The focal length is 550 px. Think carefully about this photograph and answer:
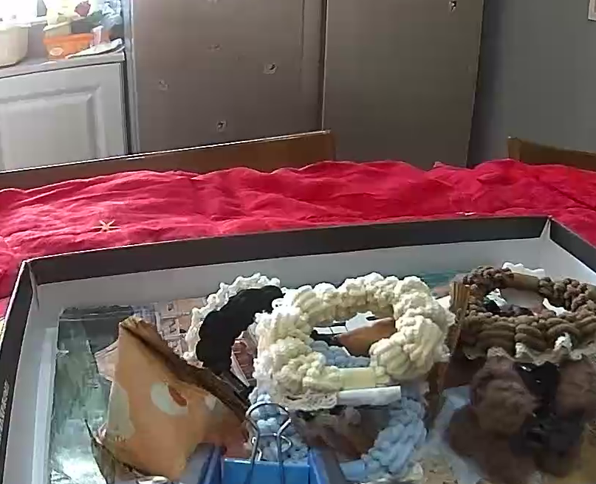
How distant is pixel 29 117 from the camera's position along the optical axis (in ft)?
4.71

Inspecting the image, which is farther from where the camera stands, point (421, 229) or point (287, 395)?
point (421, 229)

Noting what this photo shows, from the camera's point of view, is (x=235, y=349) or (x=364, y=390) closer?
(x=364, y=390)

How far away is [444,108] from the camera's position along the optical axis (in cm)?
145.5

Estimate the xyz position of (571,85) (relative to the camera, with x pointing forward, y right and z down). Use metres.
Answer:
(1.211, 0.677, -0.409)

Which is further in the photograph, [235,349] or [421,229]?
[421,229]

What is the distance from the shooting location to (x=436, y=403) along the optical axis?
0.634 feet

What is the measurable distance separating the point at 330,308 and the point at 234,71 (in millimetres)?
1141

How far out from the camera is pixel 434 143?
148.5 cm

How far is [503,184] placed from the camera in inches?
20.19

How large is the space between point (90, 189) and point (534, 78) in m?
1.26

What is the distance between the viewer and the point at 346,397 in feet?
0.56

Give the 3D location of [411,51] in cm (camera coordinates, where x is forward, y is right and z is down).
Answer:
(135.6, 29.7, -50.3)

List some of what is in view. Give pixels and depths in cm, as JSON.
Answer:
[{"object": "tan paper packet", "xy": [162, 406], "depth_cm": 16.0}, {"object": "cream scrunchie", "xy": [365, 329], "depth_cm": 19.4}, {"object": "blue binder clip", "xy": [267, 482], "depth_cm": 12.3}, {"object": "light blue scrunchie", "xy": [388, 432], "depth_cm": 17.3}]

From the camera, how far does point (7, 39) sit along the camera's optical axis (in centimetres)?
142.2

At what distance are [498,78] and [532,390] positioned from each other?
1.46 m

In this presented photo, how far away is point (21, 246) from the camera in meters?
0.34

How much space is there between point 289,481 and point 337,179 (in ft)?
1.24
